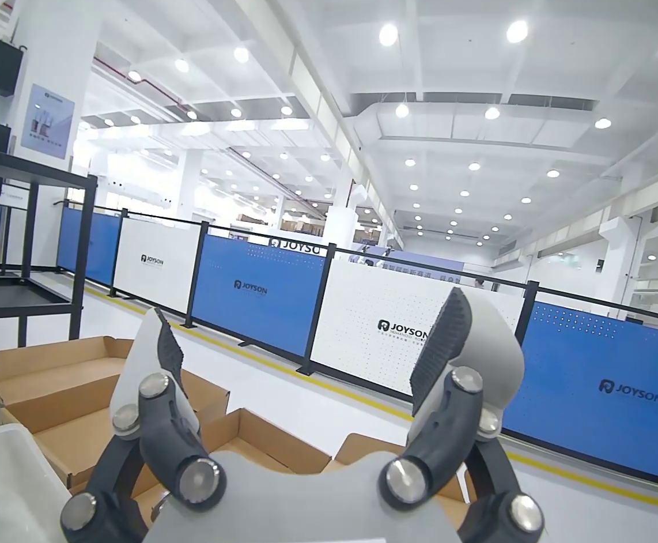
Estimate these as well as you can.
Question: How far off is the spot at pixel (65, 423) from whoever took this picture?
[1] 1.5 ft [2] 2.9 ft
Answer: 1

Question: Looking at this photo, what's the depth of the spot at pixel (289, 286)?
[1] 2.4 ft [2] 4.1 ft [3] 7.2 ft [4] 12.5 ft
Answer: 3

Question: Estimate depth: the spot at pixel (214, 325).
[1] 7.9 ft [2] 14.7 ft [3] 27.5 ft [4] 51.5 ft
Answer: 1

Question: Going by depth from the camera, is the spot at pixel (567, 358) the nearer one relative to the spot at pixel (292, 301)?
[1] Yes [2] No
Answer: 1

